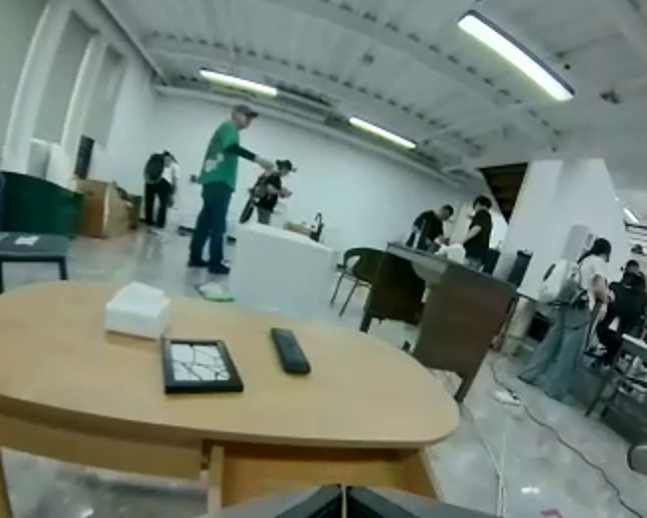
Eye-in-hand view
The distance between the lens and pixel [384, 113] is 15.4 feet.
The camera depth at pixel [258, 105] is 17.4 feet.
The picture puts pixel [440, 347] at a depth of 4.6 feet.
